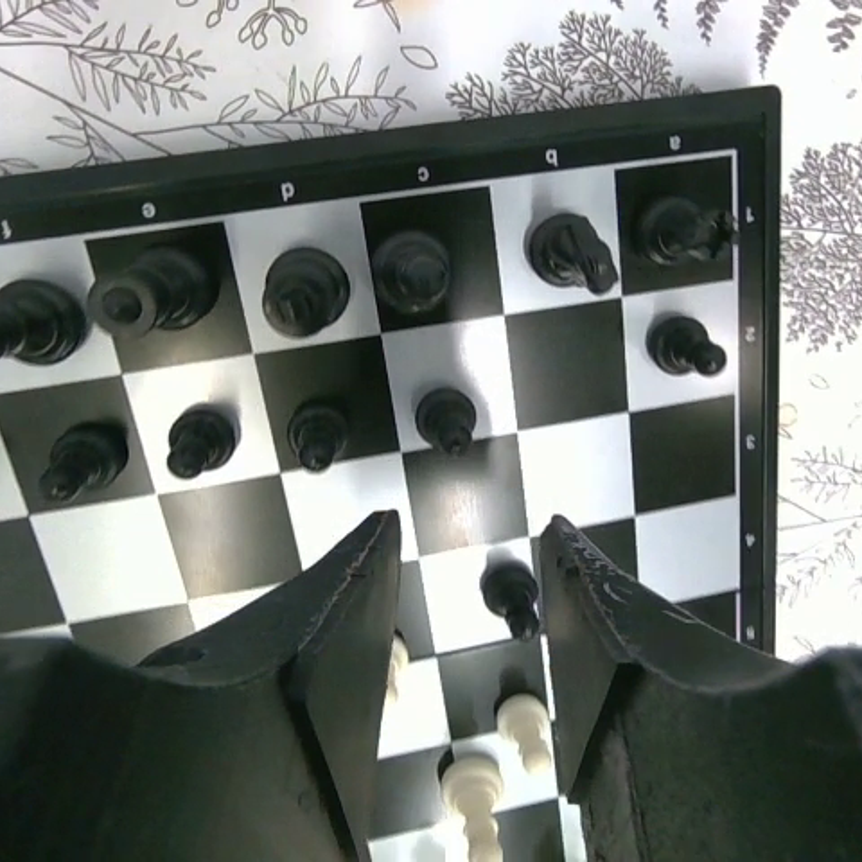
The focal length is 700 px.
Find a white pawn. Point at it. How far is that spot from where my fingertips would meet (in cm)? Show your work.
Where the fingertips would meet: at (467, 528), depth ~ 14.9 cm
White pawn: at (523, 719), depth ~ 21.1 cm
Ahead = object depth - fingertip depth = 21.1 - 14.9 = 6.2 cm
Right of the fingertips ~ 1.6 cm
Down from the fingertips ~ 6.6 cm
Total distance = sqrt(ahead**2 + right**2 + down**2) = sqrt(6.2**2 + 1.6**2 + 6.6**2) = 9.2 cm
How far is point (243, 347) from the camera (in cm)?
17.1
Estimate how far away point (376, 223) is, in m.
0.167
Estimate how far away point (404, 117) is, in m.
0.177
